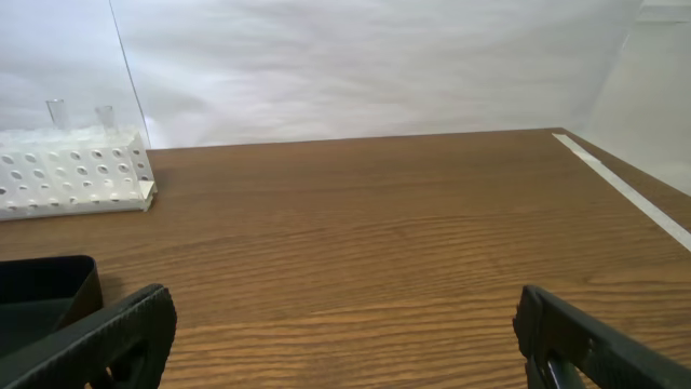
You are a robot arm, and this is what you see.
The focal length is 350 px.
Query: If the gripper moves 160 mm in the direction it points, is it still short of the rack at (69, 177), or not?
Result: Yes
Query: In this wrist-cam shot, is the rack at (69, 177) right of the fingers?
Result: No
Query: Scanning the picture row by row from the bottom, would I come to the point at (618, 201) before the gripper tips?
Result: No
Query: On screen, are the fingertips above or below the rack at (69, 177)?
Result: Below
